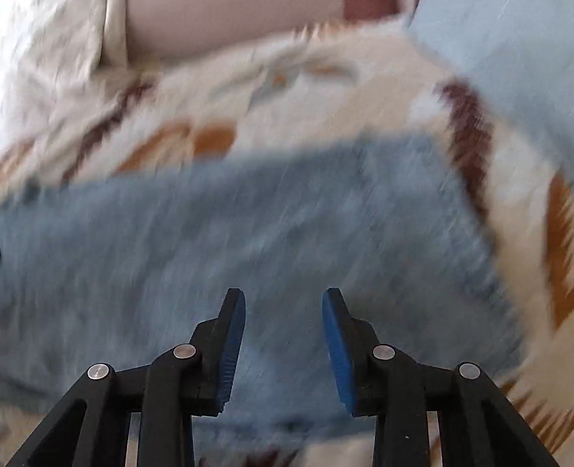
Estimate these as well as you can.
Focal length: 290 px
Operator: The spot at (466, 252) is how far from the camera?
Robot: 17.1 cm
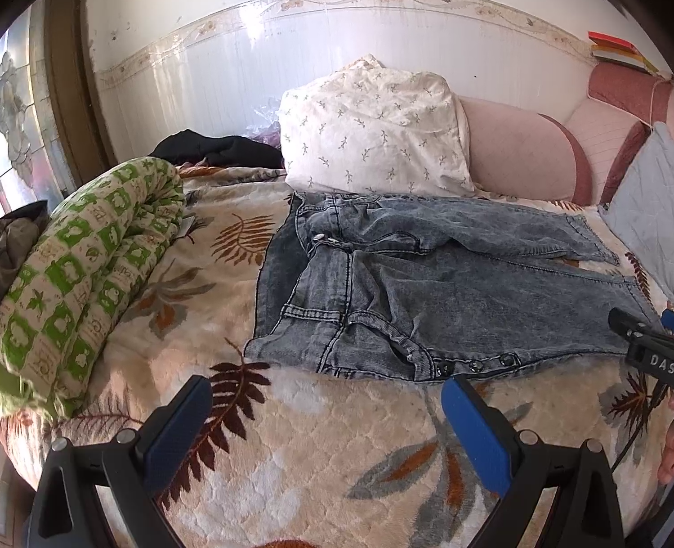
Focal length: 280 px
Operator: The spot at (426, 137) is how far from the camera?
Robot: 45.6 cm
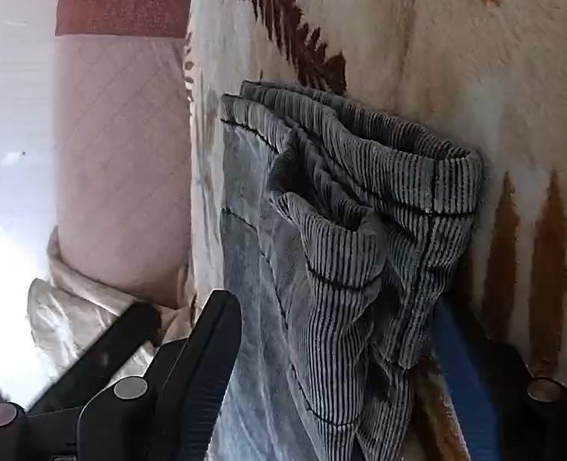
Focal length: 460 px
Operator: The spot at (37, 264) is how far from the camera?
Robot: 85.3 cm
